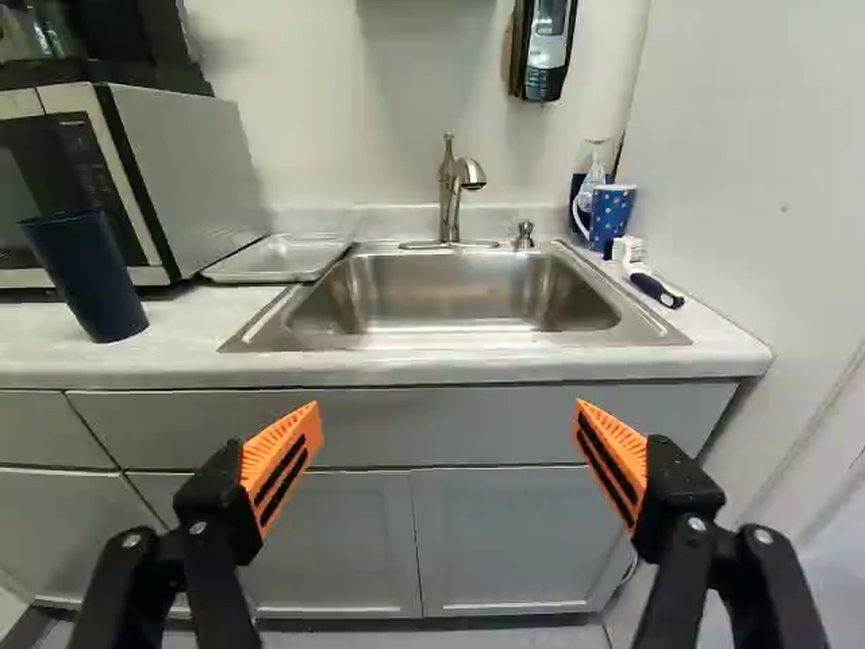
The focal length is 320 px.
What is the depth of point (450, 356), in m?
0.388
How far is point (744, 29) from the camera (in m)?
0.402
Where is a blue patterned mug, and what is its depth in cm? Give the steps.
Position in the image: (611, 199)
Endpoints: (592, 203), (626, 225)
Size in pixels = √((626 − 592)² + (225 − 203)²) = 40 px
Actual size ≈ 8.6 cm
Distance = focal length × actual size / size in pixels = 320 × 8.6 / 40 = 68.8 cm
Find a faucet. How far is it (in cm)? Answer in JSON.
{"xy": [461, 175], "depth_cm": 55.4}
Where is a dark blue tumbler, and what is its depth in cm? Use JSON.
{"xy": [83, 253], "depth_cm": 36.7}
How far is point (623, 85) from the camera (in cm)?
69.9
